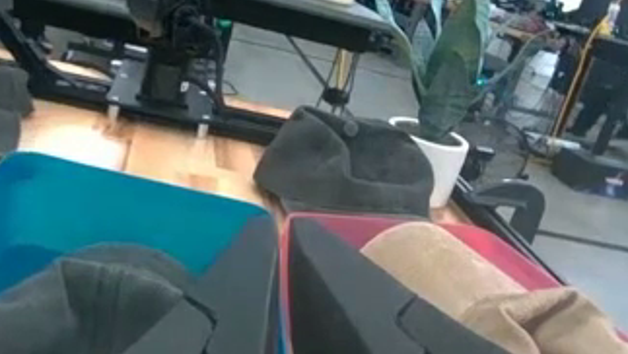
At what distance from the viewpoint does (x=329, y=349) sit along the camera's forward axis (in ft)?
0.26

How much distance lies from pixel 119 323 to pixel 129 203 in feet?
0.44

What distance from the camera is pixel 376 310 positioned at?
7.3 cm

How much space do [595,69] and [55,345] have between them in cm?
431.1

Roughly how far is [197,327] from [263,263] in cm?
1.9

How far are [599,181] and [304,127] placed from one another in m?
3.79

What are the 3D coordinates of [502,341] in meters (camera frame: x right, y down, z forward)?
(0.090, 0.080, 0.329)

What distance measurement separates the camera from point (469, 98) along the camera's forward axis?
27.59 inches

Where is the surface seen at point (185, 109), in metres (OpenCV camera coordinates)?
(-0.155, -0.081, 0.742)

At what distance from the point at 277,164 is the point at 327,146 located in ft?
0.17

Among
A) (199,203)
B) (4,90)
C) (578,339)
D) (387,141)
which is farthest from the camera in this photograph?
(387,141)

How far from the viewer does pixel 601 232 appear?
11.607 feet

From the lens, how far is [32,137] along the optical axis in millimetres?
597

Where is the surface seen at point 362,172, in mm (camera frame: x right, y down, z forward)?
(46, -6, 642)

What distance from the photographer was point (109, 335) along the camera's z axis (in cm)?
30.2

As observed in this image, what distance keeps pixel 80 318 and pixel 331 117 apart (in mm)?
405

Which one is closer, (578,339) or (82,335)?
(82,335)

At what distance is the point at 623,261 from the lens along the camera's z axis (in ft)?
10.79

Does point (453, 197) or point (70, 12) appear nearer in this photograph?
point (453, 197)

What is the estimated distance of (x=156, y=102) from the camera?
2.403 feet

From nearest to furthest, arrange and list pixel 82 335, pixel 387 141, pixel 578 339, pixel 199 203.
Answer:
pixel 82 335 < pixel 578 339 < pixel 199 203 < pixel 387 141

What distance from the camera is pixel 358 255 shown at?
9.1 centimetres

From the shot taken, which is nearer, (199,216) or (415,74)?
(199,216)
